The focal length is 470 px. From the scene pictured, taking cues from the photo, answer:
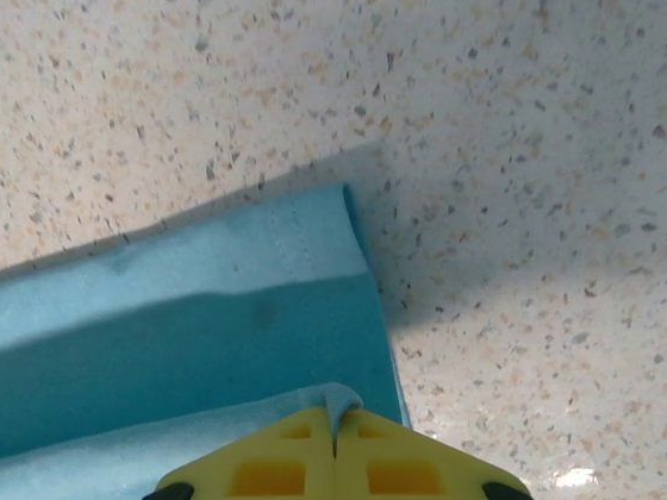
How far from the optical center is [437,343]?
0.134 meters

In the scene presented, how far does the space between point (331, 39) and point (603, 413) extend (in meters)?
0.129

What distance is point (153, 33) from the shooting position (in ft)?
0.452

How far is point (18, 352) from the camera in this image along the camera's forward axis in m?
0.152

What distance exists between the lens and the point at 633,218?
0.122m

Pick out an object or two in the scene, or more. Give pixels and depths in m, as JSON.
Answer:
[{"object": "shirt", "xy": [186, 339], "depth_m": 0.142}]

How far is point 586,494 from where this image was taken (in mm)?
131

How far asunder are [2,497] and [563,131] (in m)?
0.202

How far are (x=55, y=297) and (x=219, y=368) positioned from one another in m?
0.059

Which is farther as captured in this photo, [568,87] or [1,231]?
[1,231]

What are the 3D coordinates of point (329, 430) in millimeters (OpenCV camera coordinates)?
(-1, 31, 79)

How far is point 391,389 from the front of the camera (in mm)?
134

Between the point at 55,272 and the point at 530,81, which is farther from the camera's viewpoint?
the point at 55,272

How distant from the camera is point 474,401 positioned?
0.134m

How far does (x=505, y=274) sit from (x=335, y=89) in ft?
0.229

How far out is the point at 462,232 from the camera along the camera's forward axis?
0.130 meters

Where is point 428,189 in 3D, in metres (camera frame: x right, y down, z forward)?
(0.026, -0.017, 0.130)
